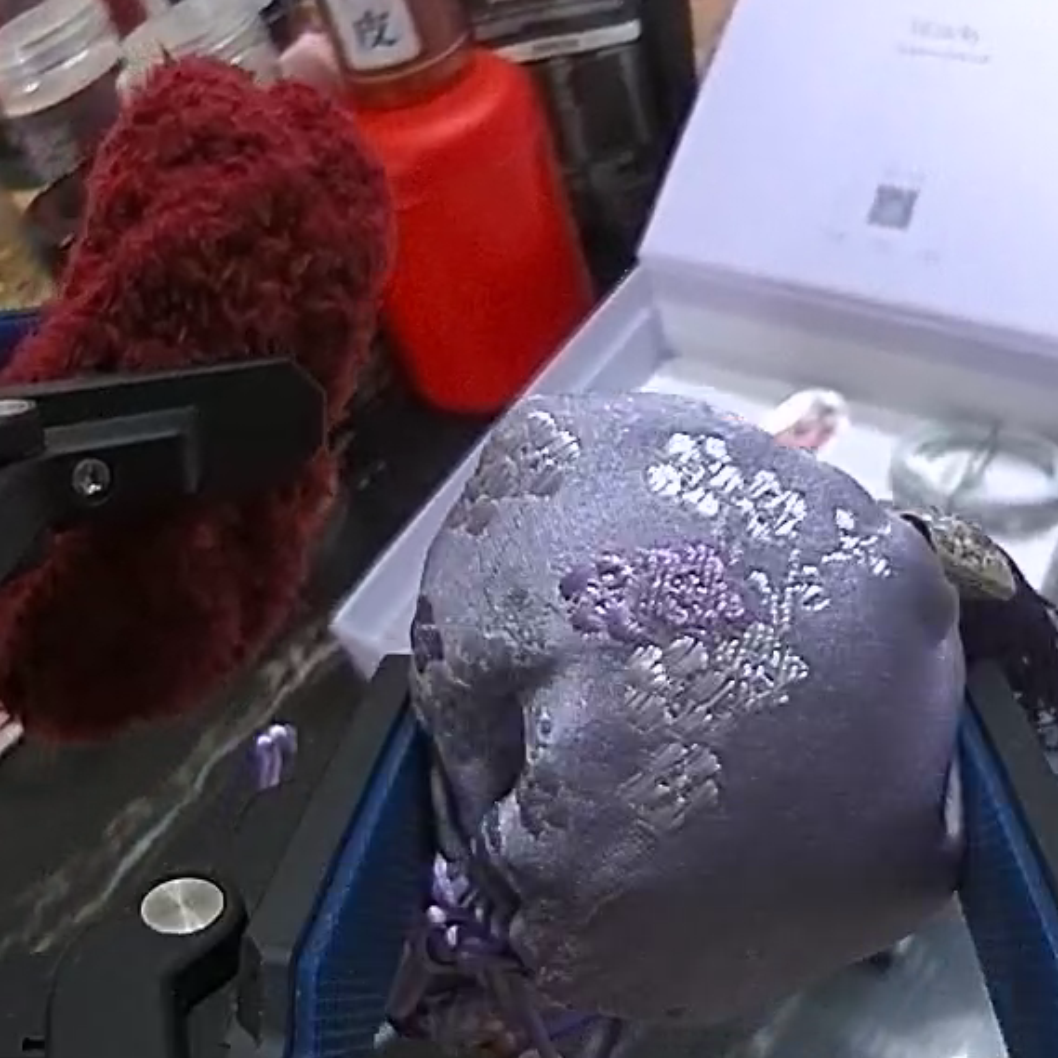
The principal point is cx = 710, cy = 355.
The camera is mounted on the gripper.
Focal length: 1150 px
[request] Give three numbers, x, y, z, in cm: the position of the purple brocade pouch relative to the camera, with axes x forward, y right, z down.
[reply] (9.0, 0.1, 2.7)
